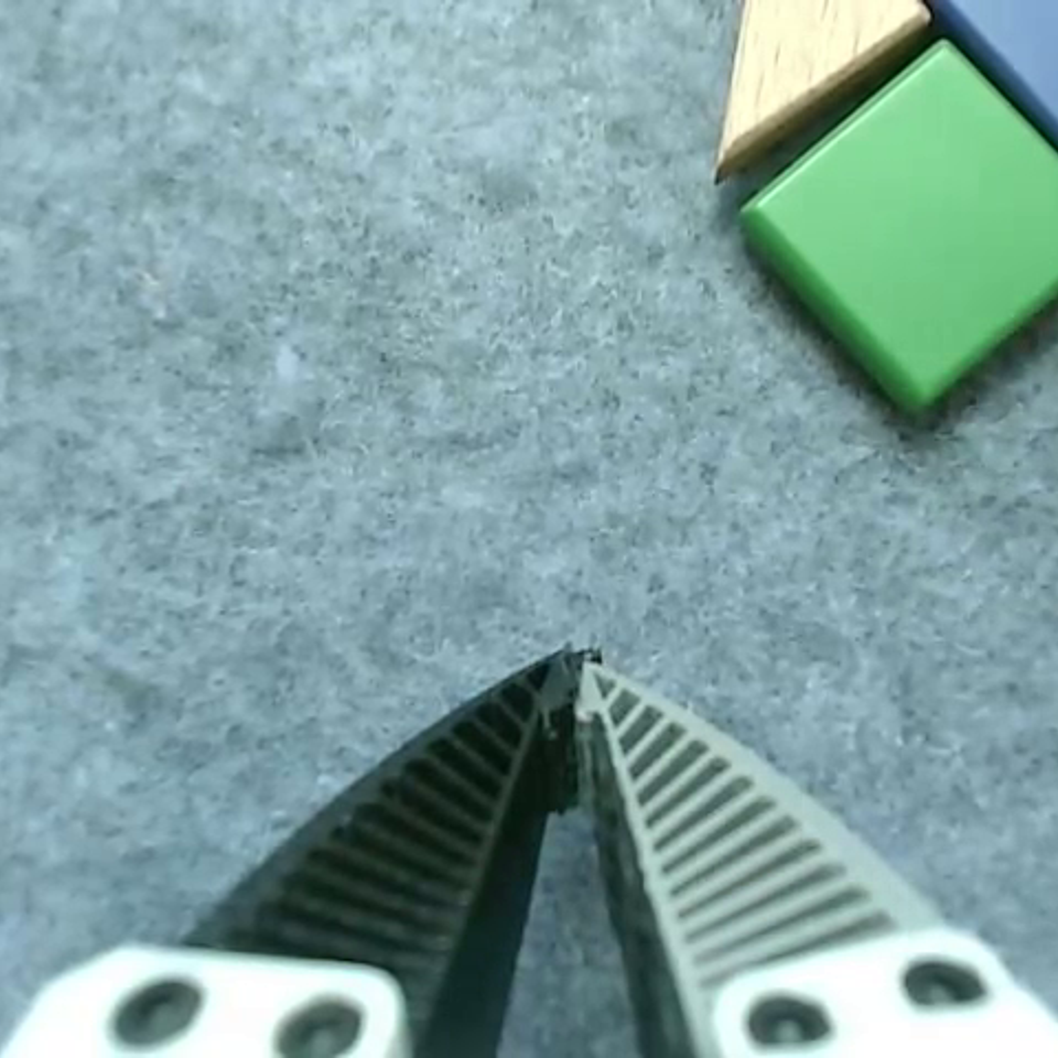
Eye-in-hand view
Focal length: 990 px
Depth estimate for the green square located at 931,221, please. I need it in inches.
5.0 in
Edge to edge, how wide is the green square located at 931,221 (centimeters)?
3.6 cm
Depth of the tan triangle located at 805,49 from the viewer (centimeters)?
12.9 cm
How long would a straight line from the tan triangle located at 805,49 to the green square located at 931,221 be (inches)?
1.1 in
